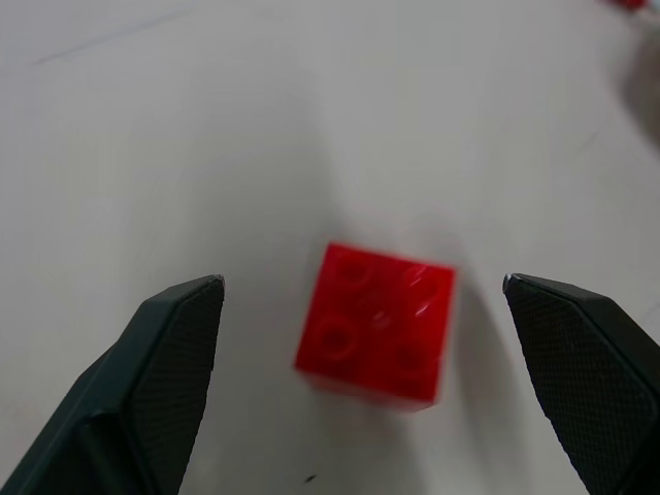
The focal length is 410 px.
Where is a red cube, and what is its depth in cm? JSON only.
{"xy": [378, 323], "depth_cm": 9.0}
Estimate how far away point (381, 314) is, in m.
0.091
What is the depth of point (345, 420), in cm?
10.3
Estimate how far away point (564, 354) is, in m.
0.076
